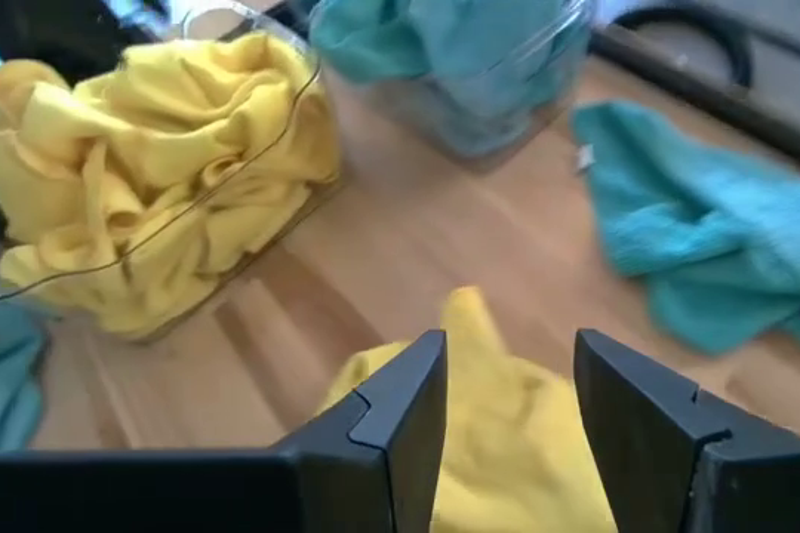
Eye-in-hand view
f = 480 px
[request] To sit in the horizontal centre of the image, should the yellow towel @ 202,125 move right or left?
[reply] Right
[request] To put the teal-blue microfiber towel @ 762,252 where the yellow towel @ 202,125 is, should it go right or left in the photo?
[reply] Left
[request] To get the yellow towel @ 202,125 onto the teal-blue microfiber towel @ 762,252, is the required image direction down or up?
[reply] Down
